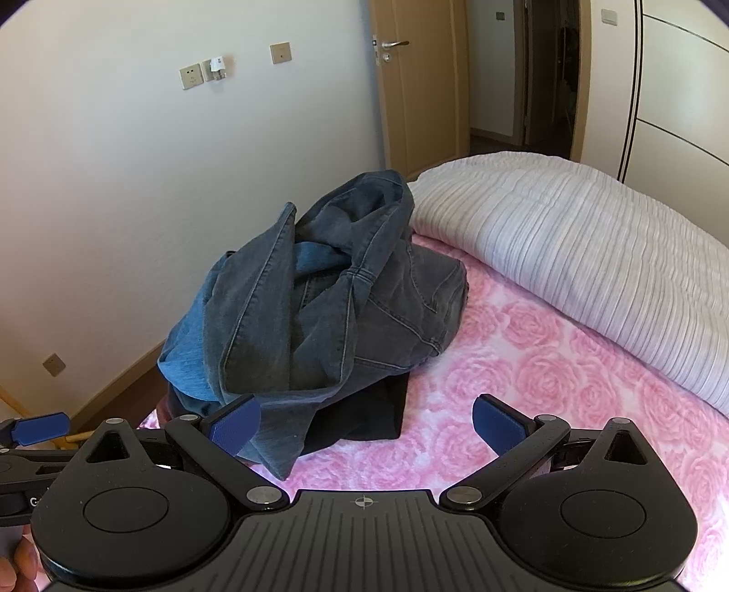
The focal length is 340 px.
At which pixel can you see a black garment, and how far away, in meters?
(378, 415), 0.440 meters

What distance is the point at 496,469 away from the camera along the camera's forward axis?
2.40 inches

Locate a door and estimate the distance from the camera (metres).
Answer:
(419, 87), 1.323 metres

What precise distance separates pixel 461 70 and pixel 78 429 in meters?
2.627

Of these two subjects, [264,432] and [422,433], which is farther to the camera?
[422,433]

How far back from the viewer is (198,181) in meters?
1.025

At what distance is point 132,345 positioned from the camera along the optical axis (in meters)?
1.160

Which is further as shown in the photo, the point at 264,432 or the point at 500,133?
the point at 500,133

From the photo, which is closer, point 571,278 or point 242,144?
point 571,278

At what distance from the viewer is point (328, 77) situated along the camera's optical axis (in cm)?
110.9

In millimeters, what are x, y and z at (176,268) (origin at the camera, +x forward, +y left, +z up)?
(1146, 675, 166)

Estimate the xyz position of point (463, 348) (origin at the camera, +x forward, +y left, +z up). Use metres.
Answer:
(0.566, -0.192, -0.063)

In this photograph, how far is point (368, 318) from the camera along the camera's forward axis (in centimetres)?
42.3

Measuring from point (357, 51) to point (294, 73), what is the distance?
33.5 centimetres

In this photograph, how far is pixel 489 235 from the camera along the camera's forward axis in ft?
2.071

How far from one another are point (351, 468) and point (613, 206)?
0.794 m

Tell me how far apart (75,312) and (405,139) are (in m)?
1.589

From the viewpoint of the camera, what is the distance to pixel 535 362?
20.70 inches

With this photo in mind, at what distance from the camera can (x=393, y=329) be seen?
0.448 metres

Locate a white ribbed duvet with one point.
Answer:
[570,246]
